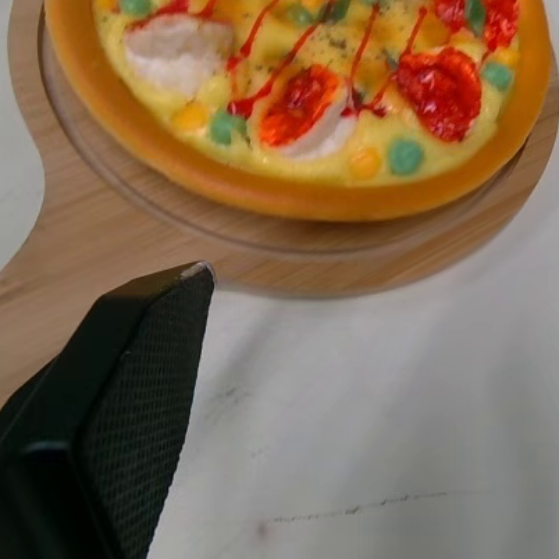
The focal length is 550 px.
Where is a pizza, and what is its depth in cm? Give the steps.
Location: (327, 38)
Opposite edges: (99, 39), (536, 39)
Span in pixels = 536 - 99 = 437 px
Physical span ≈ 13.7 cm
Depth = focal length × physical span / span in pixels = 550 × 13.7 / 437 = 17.2 cm
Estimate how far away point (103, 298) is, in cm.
7.6
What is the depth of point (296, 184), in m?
0.144
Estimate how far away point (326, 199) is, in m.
0.144
